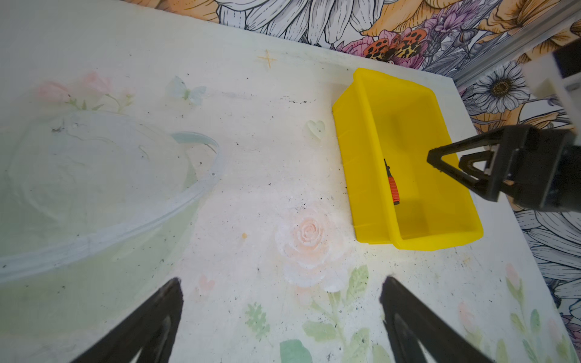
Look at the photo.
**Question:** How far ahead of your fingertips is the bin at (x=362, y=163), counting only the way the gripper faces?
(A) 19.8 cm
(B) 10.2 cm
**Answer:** A

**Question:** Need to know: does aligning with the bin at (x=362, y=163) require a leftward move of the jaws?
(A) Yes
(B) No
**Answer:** B

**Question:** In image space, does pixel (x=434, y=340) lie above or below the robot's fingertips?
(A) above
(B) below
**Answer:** B

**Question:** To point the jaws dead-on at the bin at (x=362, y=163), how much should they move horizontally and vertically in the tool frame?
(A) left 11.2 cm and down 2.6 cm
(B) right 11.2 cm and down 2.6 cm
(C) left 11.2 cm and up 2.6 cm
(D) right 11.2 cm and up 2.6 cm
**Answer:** B

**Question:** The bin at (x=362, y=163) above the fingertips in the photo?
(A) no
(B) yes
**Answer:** B

